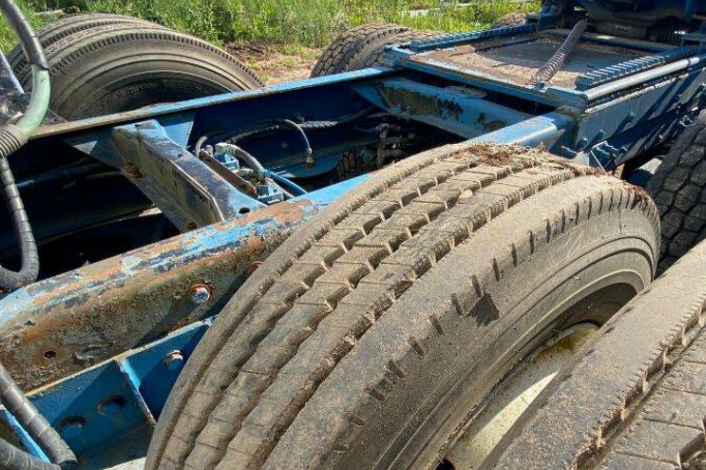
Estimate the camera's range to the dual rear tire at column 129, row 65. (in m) Roughly 2.53 metres.
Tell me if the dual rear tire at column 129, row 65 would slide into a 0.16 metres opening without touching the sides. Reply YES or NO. NO.
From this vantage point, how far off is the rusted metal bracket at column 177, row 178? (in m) Roughly 1.71 metres.
